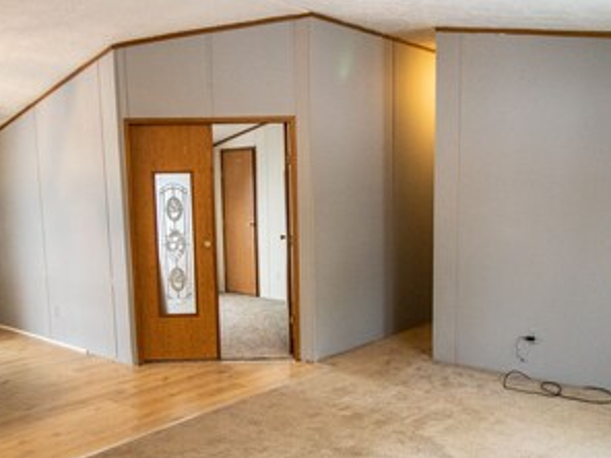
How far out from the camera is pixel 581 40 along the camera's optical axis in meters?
4.77

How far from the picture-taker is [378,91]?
6.06m

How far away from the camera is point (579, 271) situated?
4826mm

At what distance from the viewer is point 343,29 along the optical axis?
18.5 feet

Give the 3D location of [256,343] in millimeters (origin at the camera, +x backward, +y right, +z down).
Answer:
(-6287, -482, 1146)

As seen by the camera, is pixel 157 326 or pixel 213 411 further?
pixel 157 326

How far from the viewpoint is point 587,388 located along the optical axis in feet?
15.8

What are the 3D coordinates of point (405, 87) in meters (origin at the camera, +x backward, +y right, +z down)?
(-6.42, 0.98, -1.37)

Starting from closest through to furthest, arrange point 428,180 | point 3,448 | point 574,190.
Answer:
point 3,448 < point 574,190 < point 428,180

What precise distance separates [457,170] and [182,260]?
250cm

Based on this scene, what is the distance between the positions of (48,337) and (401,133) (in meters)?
4.26

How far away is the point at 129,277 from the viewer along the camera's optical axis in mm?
5609

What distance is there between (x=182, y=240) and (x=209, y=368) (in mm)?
1164

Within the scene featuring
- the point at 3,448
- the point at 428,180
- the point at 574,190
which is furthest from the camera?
the point at 428,180

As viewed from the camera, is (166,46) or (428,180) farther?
(428,180)

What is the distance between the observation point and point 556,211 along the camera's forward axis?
16.1ft

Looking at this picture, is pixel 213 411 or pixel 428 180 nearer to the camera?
pixel 213 411

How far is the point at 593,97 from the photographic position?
15.6ft

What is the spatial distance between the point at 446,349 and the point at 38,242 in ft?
14.3

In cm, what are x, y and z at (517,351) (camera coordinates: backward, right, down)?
(-514, 171, 100)

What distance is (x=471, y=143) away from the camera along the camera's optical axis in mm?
5250

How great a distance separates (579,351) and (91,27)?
4507mm

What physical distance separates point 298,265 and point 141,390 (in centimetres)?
167
